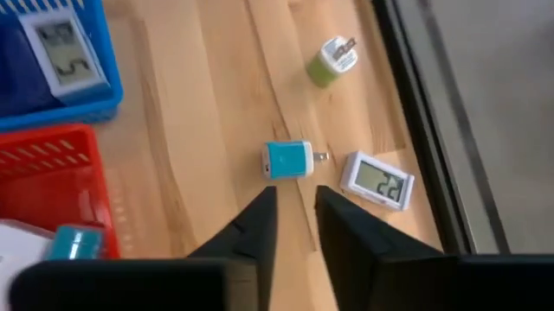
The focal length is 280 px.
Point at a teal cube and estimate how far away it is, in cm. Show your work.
Location: (288, 159)
Endpoints: (294, 141), (295, 177)
Span in pixels = √((295 − 294)² + (177 − 141)²) = 36 px
Actual span ≈ 2.8 cm
Distance = focal length × actual span / span in pixels = 280 × 2.8 / 36 = 21.8 cm
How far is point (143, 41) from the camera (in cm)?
23.0
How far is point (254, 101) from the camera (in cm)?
24.9
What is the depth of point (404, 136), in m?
0.285
